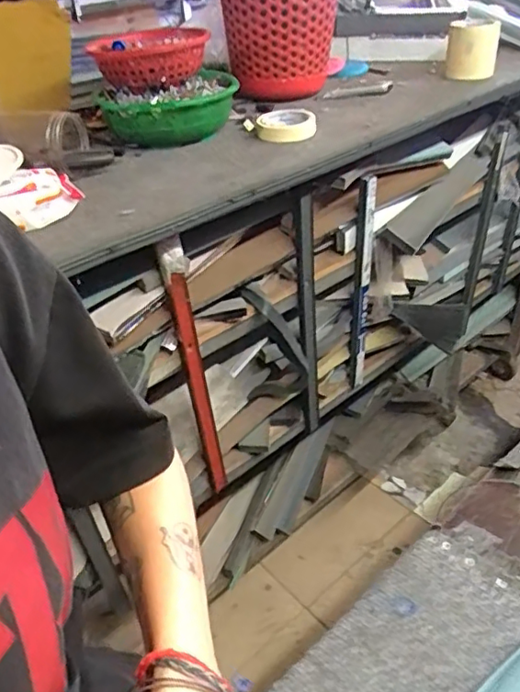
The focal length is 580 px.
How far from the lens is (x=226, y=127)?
1000mm

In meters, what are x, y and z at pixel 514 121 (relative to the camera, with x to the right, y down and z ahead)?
(0.576, -0.509, 1.306)

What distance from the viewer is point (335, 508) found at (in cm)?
157.3

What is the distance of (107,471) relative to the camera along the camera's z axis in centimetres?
35.3

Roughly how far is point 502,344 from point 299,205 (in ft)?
3.719

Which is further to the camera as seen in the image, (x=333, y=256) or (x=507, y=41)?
(x=507, y=41)

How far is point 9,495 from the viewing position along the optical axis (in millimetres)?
208

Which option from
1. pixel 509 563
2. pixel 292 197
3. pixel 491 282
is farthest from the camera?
pixel 491 282

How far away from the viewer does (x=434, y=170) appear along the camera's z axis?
1134 millimetres

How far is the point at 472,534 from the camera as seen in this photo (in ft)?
1.396

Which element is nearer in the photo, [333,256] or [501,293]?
[333,256]

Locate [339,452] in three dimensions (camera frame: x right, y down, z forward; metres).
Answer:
(0.203, 0.273, 1.477)

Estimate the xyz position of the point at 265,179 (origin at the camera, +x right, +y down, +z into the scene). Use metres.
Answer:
(0.007, -0.232, 0.804)

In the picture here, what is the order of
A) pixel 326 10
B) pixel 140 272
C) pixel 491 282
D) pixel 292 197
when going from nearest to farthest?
pixel 140 272, pixel 292 197, pixel 326 10, pixel 491 282

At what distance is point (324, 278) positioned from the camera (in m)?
1.108

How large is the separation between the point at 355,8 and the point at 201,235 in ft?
2.909

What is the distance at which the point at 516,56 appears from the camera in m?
1.333

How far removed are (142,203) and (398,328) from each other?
0.728 meters

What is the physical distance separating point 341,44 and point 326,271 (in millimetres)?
584

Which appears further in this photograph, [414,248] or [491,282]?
[491,282]

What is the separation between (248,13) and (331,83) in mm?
225

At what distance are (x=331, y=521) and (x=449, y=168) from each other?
0.911 meters

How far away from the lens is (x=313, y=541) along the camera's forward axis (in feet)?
4.853
